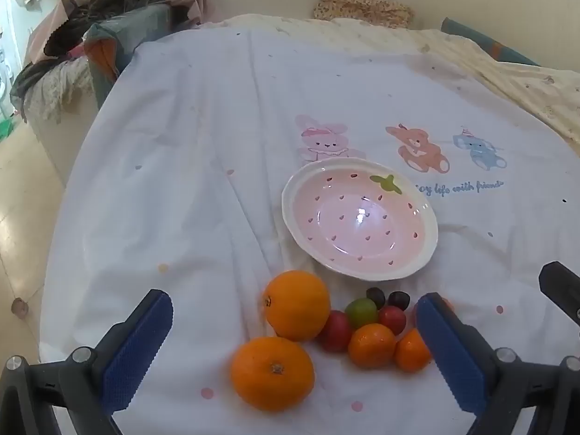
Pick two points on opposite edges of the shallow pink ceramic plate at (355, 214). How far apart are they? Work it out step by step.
Actual size ≈ 19.8 cm
Opposite edges: (282, 192), (436, 244)
Size in the image = sqrt((436 - 282)^2 + (244 - 192)^2) = 163 px
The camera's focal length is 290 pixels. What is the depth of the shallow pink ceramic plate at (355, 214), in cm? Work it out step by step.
Depth = focal length * actual size / size in the image = 290 * 19.8 / 163 = 35.2 cm
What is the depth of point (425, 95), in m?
0.64
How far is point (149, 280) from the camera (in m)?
0.24
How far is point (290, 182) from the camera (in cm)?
36.0
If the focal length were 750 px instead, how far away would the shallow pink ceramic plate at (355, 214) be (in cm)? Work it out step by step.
Depth = focal length * actual size / size in the image = 750 * 19.8 / 163 = 91.1 cm
